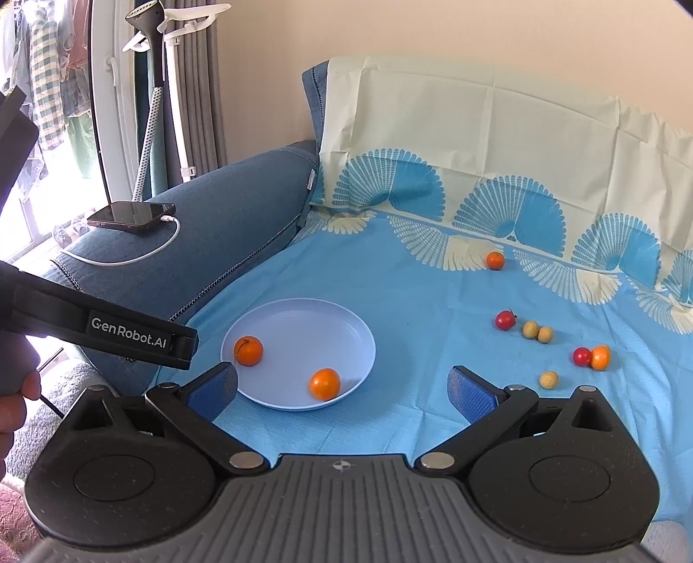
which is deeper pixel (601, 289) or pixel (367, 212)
pixel (367, 212)

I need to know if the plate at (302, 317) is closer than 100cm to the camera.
Yes

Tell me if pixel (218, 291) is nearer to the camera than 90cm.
Yes

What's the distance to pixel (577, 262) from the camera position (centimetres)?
58.5

